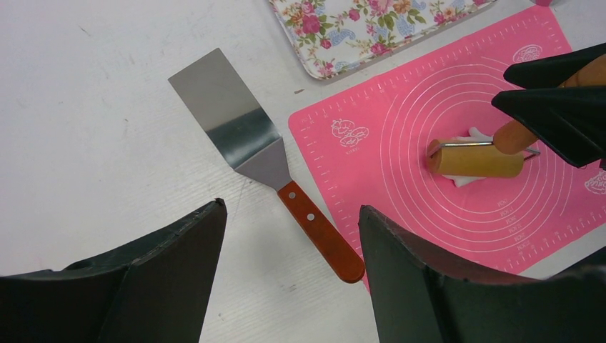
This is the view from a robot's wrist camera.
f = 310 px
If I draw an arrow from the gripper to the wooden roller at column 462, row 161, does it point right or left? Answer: right
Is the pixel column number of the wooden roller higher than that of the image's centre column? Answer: yes
